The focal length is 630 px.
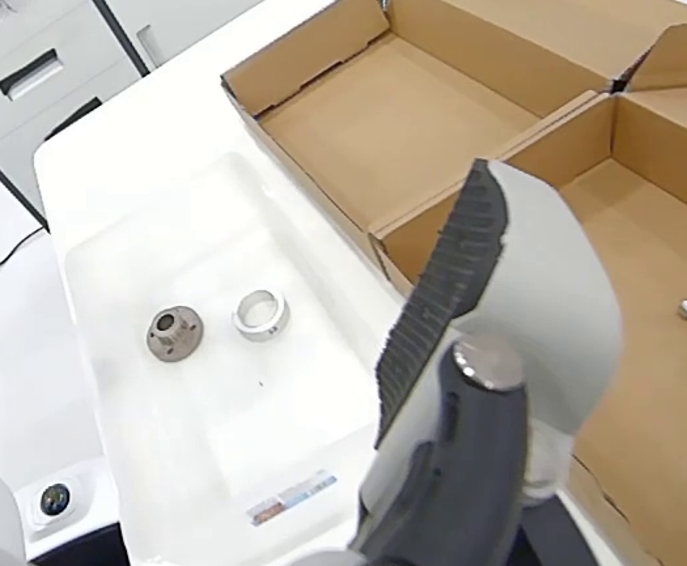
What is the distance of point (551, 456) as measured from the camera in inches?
3.60

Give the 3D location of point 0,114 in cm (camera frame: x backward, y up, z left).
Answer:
(-96.5, 28.3, 59.3)

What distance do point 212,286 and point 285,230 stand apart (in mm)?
91

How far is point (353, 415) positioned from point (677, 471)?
199 mm

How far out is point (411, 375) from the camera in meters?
0.094

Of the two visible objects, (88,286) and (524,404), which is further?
(88,286)

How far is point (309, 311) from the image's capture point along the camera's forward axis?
56.5 cm

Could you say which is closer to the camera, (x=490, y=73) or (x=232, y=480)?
(x=232, y=480)

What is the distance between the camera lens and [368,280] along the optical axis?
566 mm

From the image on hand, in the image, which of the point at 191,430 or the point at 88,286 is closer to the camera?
the point at 191,430

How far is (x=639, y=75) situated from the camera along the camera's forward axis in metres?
0.528

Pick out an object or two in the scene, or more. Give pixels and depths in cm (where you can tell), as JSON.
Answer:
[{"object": "small ring", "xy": [257, 315]}, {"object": "hub", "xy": [173, 336], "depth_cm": 56.8}]

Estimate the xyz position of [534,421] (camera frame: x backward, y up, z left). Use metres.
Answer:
(-0.092, -0.018, -0.023)

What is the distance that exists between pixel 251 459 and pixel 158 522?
0.283 ft

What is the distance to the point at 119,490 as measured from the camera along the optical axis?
0.510 meters

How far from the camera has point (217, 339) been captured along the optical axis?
0.577 m

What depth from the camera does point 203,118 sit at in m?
0.779

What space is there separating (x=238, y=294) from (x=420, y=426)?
1.728 ft
